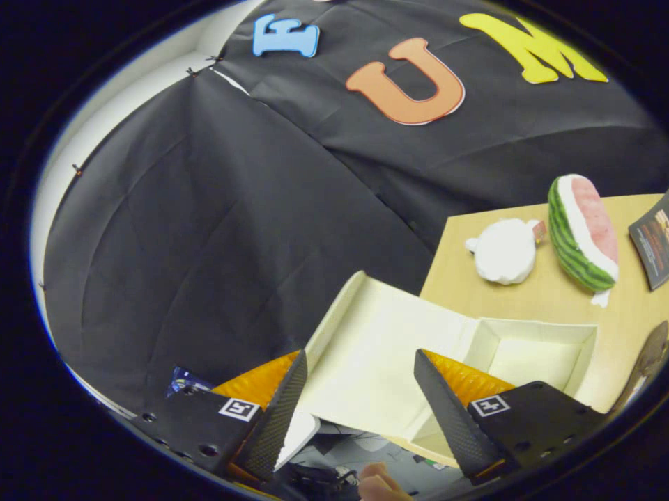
Operator: Along the optical axis, what's the offset from the wooden table near [464, 271] to point [387, 171] in cm?
Robot: 22.1 centimeters
Operator: Of the white plush toy near [505, 250] and point [425, 225], which one is farther from the camera?
Robot: point [425, 225]
Operator: From the camera, how far is point [481, 193] in cm?
Robot: 61.6 centimeters
Operator: Could you check which is nearer to the camera, point [240, 117] or point [514, 272]?
Robot: point [514, 272]
